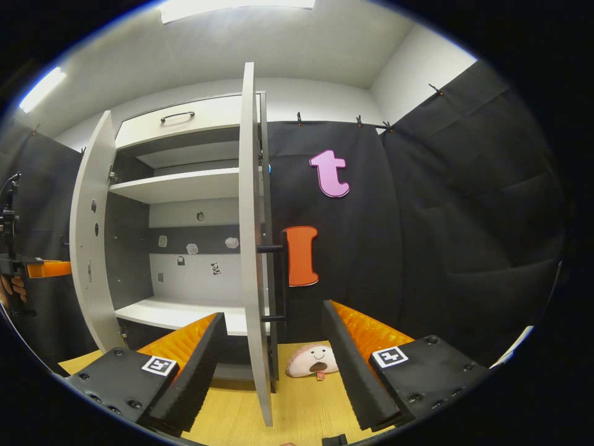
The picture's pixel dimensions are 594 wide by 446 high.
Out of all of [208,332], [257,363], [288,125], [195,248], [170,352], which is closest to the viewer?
[170,352]

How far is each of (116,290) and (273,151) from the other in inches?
29.16

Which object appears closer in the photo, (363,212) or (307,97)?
(363,212)

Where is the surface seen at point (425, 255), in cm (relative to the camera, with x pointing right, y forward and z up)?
(47.1, 60.4, -12.6)

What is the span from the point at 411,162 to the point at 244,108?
0.75 meters

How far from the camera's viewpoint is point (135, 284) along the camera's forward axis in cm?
40.8

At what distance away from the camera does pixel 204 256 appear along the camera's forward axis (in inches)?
20.59

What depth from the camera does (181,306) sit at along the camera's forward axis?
44.3 centimetres

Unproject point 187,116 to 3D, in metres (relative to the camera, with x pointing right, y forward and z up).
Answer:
(-0.240, 0.345, 0.286)

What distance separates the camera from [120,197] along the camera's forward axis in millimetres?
367

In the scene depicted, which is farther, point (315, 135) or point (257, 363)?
point (315, 135)

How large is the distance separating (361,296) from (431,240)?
1.122 feet

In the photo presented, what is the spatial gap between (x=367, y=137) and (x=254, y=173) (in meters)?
0.80

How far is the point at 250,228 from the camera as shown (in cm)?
15.5

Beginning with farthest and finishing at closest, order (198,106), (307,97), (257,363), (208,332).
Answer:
1. (307,97)
2. (198,106)
3. (257,363)
4. (208,332)

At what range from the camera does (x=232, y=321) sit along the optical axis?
392mm

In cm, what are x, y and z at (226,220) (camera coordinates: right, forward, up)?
(-20.3, 54.4, 0.8)

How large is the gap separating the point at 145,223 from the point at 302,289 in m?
0.57

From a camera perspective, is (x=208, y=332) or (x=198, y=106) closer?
(x=208, y=332)

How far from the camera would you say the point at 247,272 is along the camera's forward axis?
151mm

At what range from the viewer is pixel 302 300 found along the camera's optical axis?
63.2 centimetres

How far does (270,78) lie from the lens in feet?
4.05

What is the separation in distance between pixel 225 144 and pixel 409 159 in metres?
0.70
